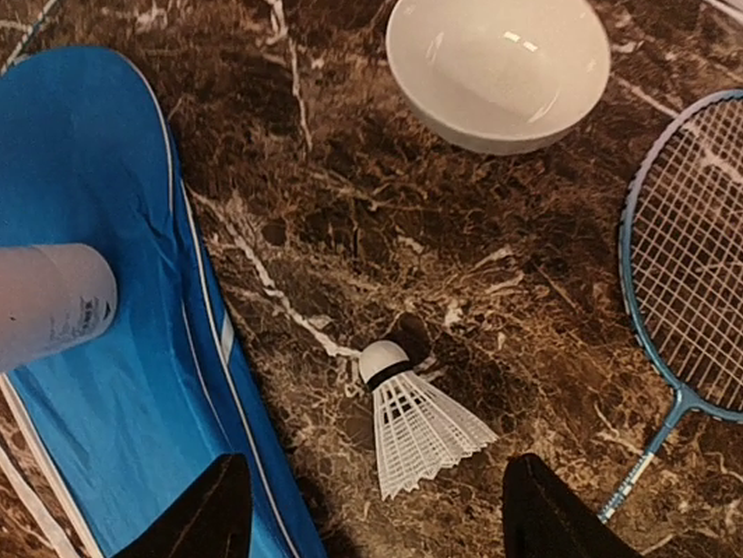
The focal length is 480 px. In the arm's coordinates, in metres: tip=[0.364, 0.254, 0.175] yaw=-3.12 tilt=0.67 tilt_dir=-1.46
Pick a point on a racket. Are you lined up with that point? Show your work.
Racket: at (728, 242)
Spot straight below the gripper: (396, 404)
Gap right in the image ≈ 0.219 m
Gap up in the image ≈ 0.082 m
Image right, in the arm's axes = (cos(yaw), sin(yaw)) = (cos(-3.12), sin(-3.12)) = (-1.000, -0.022)
Image up, in the arm's axes = (-sin(yaw), cos(yaw)) = (0.022, -1.000)
Move = gap right × image right + gap up × image up = 0.219 × (-1.000, -0.022) + 0.082 × (0.022, -1.000) = (-0.217, -0.087) m
Target = tip + move = (0.364, 0.254) + (-0.217, -0.087) = (0.147, 0.167) m
Distance to move = √((-0.217)² + (-0.087)²) = 0.234 m
Lined up (within 0.02 m)? 0.234 ≥ 0.02, so no
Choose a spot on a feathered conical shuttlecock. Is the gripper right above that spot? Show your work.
Feathered conical shuttlecock: at (426, 432)
Spot straight below the gripper: (396, 404)
Gap right in the image ≈ 0.015 m
Gap up in the image ≈ -0.013 m
Image right, in the arm's axes = (cos(yaw), sin(yaw)) = (cos(-3.12), sin(-3.12)) = (-1.000, -0.022)
Image up, in the arm's axes = (-sin(yaw), cos(yaw)) = (0.022, -1.000)
Move = gap right × image right + gap up × image up = 0.015 × (-1.000, -0.022) + (-0.013) × (0.022, -1.000) = (-0.015, 0.013) m
Target = tip + move = (0.364, 0.254) + (-0.015, 0.013) = (0.349, 0.267) m
Distance to move = √((-0.015)² + 0.013²) = 0.01985 m
Lined up (within 0.02 m)? 0.01985 < 0.02, so yes
